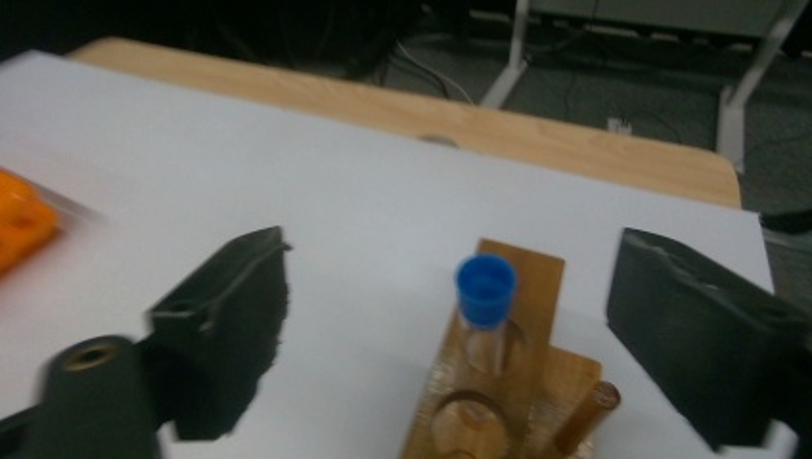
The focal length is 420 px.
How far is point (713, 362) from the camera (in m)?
0.064
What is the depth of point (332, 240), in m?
0.292
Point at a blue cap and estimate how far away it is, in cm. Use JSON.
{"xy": [485, 274], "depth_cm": 11.4}
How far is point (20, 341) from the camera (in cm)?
25.2
